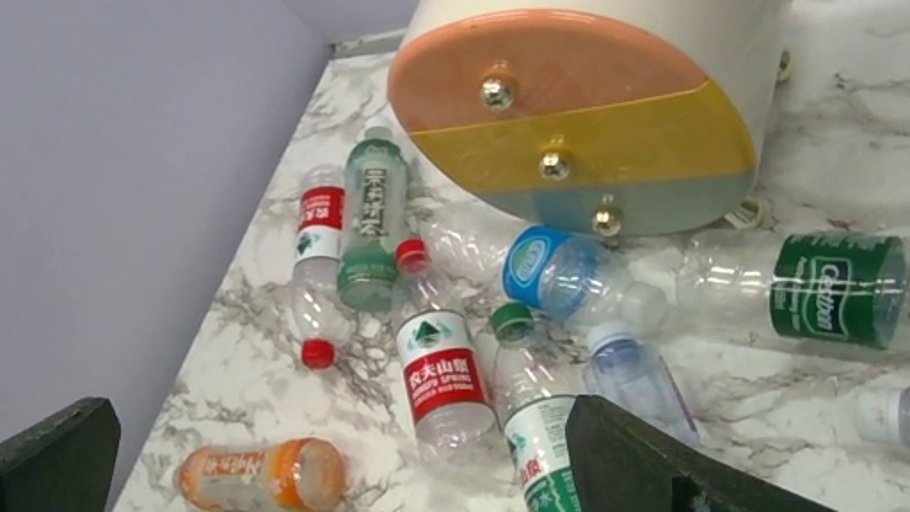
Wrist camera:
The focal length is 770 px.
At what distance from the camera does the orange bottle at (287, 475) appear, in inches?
25.9 inches
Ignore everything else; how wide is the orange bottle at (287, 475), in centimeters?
5.3 centimeters
